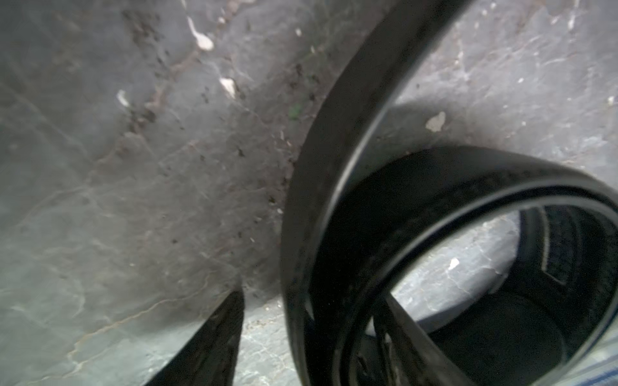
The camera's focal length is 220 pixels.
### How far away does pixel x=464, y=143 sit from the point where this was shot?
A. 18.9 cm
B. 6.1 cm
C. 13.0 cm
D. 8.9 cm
D

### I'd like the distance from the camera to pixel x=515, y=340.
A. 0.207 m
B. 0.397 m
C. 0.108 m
C

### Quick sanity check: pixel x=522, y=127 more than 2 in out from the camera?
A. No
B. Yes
B

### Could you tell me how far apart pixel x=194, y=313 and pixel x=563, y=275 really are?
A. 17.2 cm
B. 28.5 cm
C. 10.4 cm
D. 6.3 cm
A

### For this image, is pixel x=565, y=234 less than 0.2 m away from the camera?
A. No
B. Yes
B

